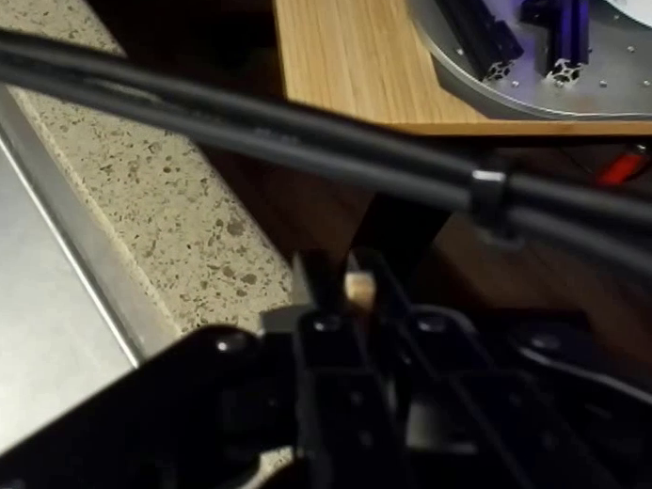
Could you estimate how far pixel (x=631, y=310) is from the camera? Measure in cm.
About 150.9cm

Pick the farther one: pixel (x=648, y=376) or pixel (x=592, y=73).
Pixel (x=592, y=73)

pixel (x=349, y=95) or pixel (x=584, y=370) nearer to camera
Pixel (x=584, y=370)

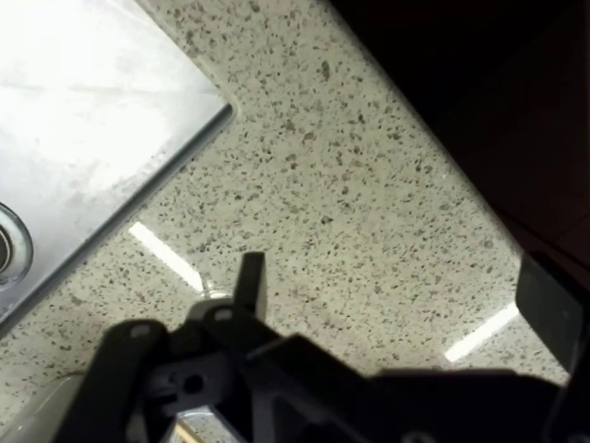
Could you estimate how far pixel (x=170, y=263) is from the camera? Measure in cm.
About 34.9cm

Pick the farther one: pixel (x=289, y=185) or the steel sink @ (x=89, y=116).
The steel sink @ (x=89, y=116)

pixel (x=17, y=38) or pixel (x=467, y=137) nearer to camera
Pixel (x=17, y=38)

